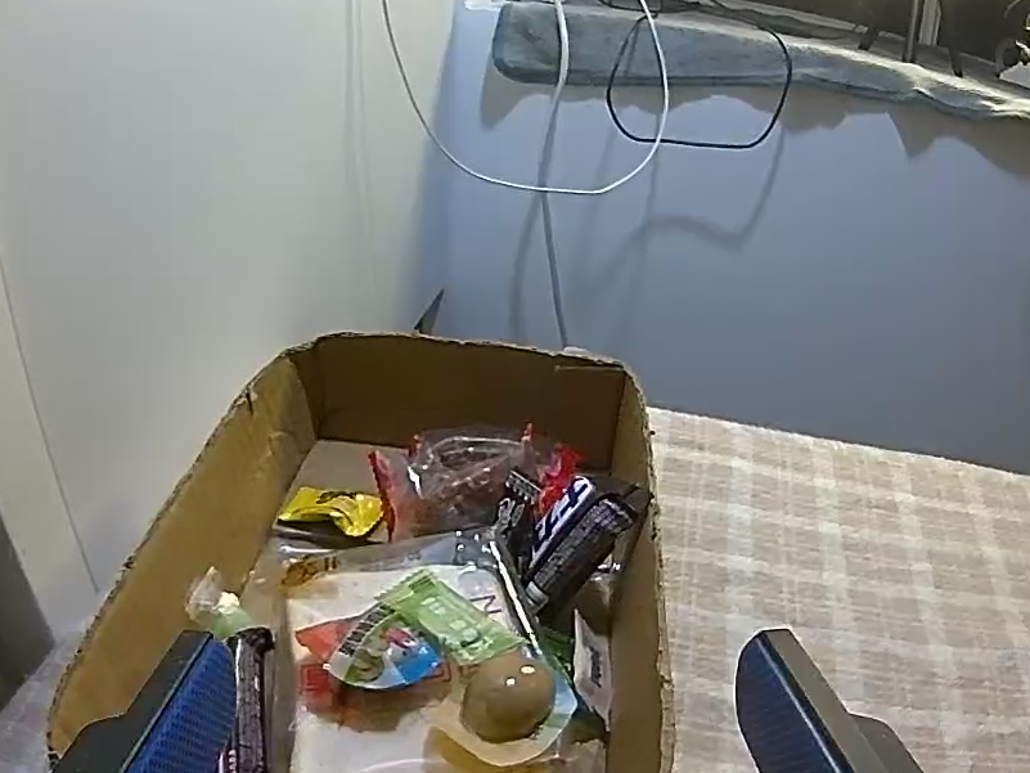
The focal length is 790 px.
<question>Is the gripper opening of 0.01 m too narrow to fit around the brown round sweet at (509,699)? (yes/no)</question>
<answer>yes</answer>
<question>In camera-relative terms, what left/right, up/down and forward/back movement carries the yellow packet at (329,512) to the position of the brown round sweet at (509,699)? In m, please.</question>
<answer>right 0.075 m, then down 0.041 m, then back 0.119 m</answer>
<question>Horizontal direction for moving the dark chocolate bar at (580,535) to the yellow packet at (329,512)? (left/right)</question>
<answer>left</answer>
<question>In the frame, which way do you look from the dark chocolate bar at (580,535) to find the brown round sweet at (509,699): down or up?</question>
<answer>down</answer>
